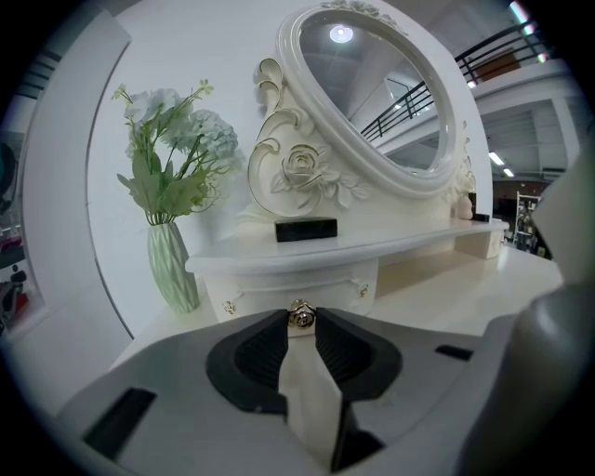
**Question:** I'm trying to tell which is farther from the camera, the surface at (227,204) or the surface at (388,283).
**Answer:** the surface at (227,204)

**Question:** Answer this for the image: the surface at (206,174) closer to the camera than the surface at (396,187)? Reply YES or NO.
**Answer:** YES

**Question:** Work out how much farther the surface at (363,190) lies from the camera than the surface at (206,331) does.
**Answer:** 16.9 centimetres

